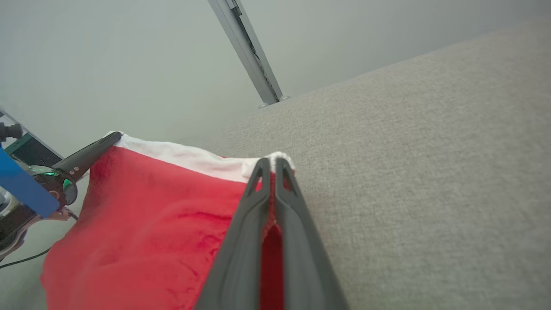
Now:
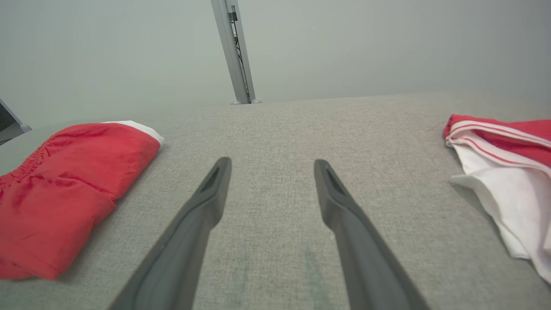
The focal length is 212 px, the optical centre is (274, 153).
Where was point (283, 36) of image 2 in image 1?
[297, 14]
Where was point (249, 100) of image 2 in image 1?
[276, 99]
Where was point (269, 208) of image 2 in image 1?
hidden
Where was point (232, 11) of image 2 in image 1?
[234, 5]
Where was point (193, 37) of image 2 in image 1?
[202, 48]
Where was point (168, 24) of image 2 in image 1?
[175, 43]
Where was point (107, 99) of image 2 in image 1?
[143, 133]
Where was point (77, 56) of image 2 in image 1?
[106, 100]
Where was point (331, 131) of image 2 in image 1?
[395, 116]
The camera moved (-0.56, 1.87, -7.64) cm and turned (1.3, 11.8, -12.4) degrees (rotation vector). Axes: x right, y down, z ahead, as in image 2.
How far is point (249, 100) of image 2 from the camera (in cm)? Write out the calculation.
Match in image 1: (276, 99)
Lens distortion: small
With the camera's turn undone = (276, 99) rotated by (-1.3, -11.8, 12.4) degrees = (244, 100)
Disparity in x = 244 - 249 = -5 px, too small to triangulate
Estimated depth ≈ 69.0 cm
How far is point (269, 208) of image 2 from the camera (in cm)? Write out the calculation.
Match in image 1: hidden, so can't triangulate
Estimated depth ≈ 18.5 cm
